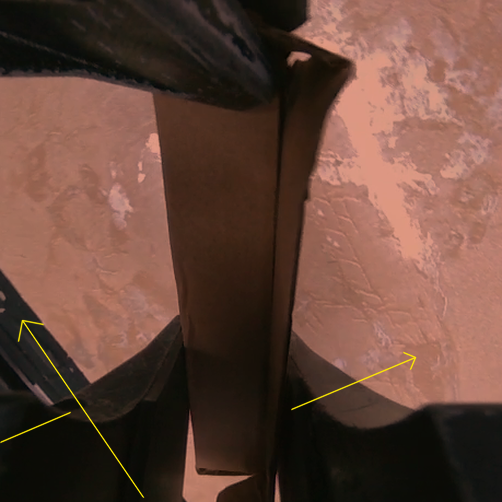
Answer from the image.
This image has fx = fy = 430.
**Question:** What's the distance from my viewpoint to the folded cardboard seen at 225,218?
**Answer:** approx. 8 cm

